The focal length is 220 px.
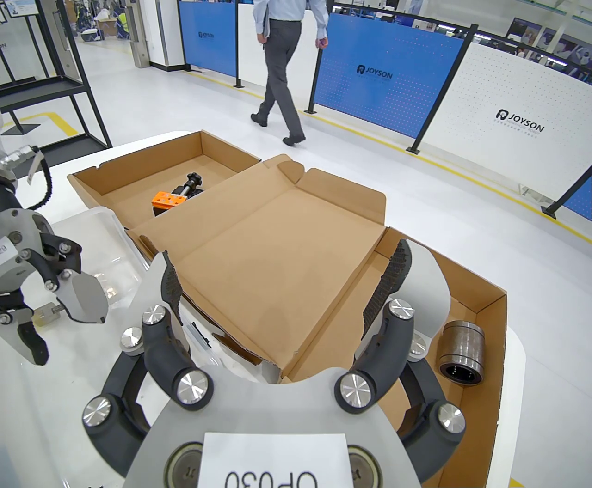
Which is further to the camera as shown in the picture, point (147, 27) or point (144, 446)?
point (147, 27)

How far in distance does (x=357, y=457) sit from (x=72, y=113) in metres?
3.671

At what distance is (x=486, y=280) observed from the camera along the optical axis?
1.099ft

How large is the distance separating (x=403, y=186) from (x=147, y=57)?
15.910 ft

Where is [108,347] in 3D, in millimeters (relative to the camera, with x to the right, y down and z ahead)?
(-217, 132, 284)

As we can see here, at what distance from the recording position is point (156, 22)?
10.957ft

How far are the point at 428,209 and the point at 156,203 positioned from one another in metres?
1.937

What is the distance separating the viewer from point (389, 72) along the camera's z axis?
2.140 meters

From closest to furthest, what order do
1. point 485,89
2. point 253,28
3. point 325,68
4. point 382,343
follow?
point 382,343 < point 485,89 < point 325,68 < point 253,28

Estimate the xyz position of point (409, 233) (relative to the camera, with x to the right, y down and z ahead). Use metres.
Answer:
(0.900, -0.061, 1.520)

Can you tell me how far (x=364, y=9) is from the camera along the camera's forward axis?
2002mm

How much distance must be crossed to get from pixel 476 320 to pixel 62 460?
580 millimetres

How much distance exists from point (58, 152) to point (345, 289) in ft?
5.809

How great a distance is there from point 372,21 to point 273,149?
5.275 ft

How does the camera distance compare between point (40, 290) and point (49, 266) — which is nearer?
point (49, 266)

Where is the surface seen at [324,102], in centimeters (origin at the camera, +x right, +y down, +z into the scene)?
(54.8, -173.6, 269.9)

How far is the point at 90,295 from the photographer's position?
7.98 inches

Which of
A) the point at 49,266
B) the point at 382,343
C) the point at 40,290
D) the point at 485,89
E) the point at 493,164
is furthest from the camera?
the point at 493,164

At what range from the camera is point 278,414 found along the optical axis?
0.186 ft

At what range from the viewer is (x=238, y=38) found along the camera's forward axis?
2.916 m

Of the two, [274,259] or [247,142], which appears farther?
[247,142]

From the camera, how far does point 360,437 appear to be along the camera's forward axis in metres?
0.053

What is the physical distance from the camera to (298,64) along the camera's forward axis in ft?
8.639
